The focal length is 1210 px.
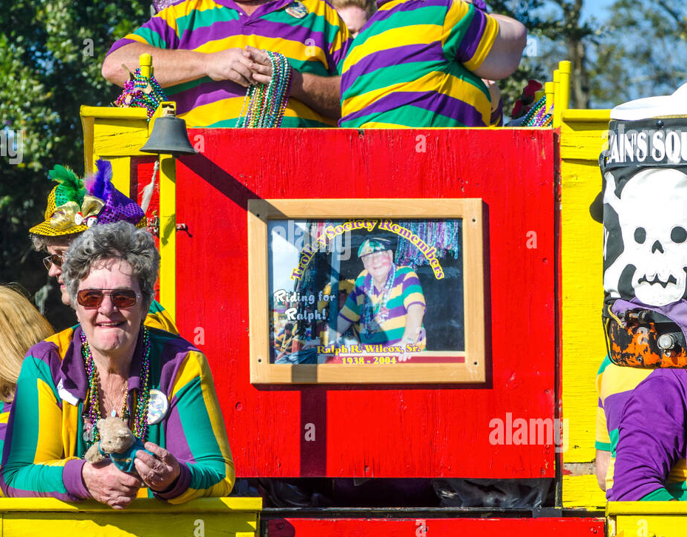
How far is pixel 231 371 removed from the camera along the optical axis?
422 centimetres

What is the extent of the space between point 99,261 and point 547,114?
182cm

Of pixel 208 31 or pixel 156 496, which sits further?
pixel 208 31

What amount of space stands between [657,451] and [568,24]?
1278 centimetres

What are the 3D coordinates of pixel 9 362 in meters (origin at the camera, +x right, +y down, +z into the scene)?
(-1.14, 0.32, 4.13)

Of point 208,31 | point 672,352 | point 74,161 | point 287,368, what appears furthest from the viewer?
point 74,161

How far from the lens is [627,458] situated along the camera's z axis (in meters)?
3.39

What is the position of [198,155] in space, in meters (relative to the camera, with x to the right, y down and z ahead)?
(-0.51, -0.40, 4.26)

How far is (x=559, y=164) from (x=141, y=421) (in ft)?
5.86

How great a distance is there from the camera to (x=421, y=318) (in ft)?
13.7

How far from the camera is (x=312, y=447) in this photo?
13.8ft

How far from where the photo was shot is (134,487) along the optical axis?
10.2 feet

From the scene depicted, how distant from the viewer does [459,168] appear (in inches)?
167

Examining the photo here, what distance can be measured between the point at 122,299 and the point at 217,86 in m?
1.65

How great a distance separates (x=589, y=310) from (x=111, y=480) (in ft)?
6.24

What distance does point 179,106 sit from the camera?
4949 mm

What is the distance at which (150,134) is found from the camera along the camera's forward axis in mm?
4182

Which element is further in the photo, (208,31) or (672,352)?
(208,31)

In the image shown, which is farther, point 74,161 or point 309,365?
point 74,161

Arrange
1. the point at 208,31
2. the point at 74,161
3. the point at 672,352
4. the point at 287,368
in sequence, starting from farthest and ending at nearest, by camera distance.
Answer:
the point at 74,161 → the point at 208,31 → the point at 287,368 → the point at 672,352

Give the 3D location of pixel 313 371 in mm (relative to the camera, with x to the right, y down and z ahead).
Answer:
(-104, 356, 4184)

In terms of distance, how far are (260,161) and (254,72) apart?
47 cm

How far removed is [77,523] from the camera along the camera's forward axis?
3.23 meters
